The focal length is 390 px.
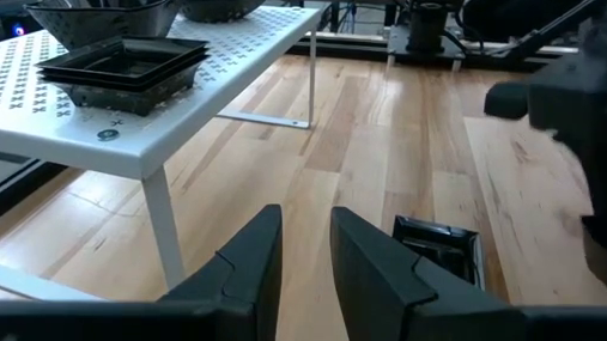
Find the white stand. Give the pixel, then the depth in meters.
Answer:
(48,139), 0.163 meters

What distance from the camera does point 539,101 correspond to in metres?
0.225

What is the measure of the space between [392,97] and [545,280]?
13.27 inches

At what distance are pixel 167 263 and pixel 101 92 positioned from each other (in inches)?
3.59

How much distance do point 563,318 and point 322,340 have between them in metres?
0.220

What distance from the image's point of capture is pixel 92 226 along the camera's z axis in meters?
0.317

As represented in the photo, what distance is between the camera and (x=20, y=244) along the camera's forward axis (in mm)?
297

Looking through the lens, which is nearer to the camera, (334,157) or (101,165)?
(101,165)

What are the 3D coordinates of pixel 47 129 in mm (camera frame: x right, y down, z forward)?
(-118, -19, 169)

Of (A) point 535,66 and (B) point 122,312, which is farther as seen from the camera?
(A) point 535,66

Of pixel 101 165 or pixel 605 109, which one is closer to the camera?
pixel 101 165

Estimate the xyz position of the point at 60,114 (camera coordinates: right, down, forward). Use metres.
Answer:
(-0.121, -0.028, 0.183)

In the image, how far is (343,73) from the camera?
64.9 cm

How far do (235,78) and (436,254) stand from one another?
19.1cm

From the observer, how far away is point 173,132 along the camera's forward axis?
174 mm

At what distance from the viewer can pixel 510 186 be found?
15.06 inches

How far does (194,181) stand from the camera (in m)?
0.377

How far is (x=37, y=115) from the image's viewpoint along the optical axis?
18.1 centimetres
